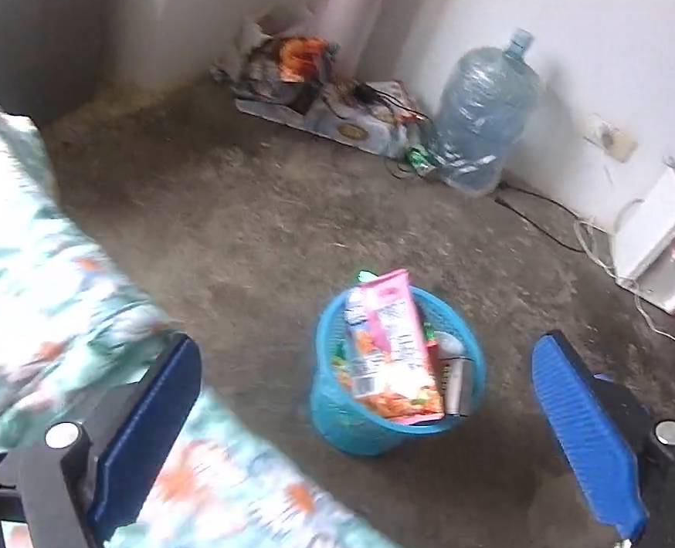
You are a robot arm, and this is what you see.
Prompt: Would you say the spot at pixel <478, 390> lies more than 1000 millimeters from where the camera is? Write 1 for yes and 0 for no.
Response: 0

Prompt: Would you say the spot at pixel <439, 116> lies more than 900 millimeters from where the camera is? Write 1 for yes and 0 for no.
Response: 1

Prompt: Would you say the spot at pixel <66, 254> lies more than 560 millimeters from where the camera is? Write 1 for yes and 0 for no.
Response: 0

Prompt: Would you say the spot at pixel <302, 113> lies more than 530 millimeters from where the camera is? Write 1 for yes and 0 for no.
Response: 1

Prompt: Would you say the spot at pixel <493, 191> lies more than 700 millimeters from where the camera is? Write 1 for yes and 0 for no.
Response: 1

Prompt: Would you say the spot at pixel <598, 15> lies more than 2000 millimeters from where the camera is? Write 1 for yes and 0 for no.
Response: 0

